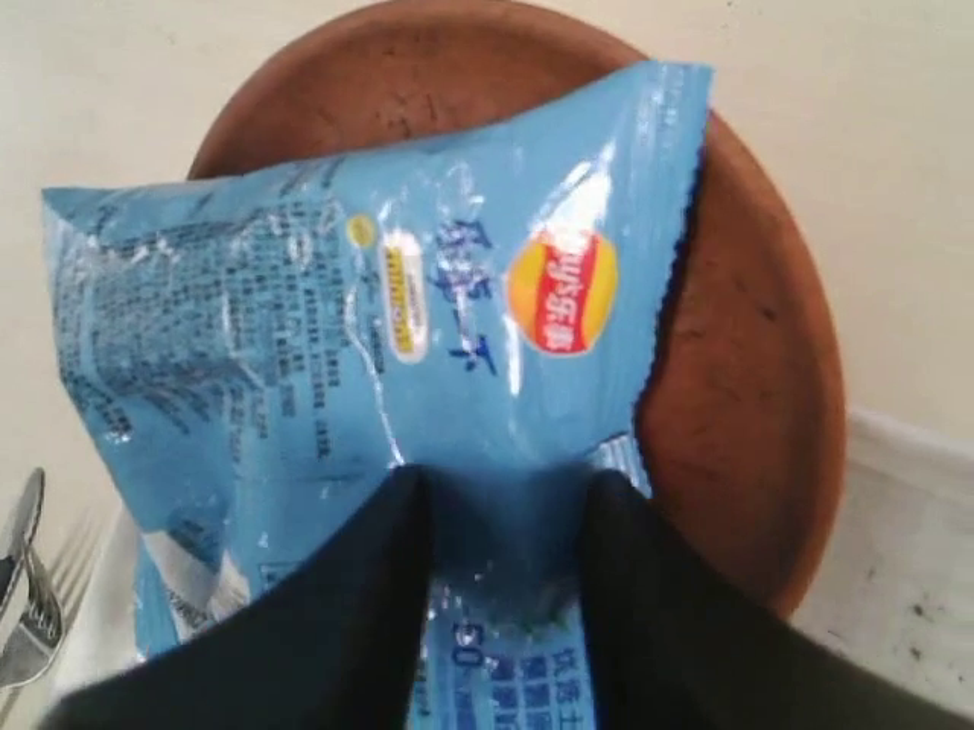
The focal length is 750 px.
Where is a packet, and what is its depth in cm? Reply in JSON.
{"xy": [282, 333], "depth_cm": 13.1}
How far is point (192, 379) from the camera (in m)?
0.139
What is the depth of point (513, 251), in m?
0.120
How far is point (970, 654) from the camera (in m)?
0.193
